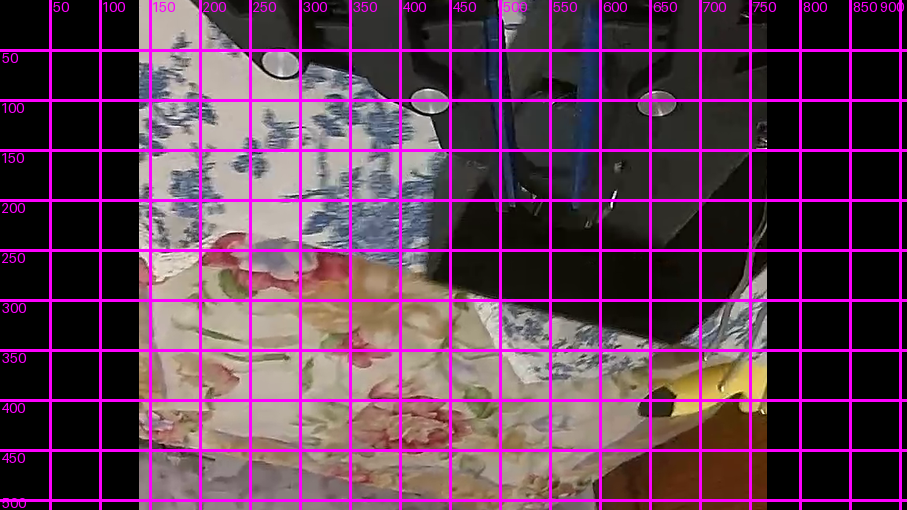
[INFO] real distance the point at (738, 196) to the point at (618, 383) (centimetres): 70.2
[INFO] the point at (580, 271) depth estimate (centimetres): 20.9
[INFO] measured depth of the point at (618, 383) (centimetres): 82.5
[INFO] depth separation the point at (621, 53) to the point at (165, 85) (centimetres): 10.2
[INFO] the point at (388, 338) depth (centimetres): 75.4
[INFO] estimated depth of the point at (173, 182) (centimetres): 20.5
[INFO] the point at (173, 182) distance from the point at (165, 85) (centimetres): 5.0
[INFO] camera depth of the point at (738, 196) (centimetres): 19.7
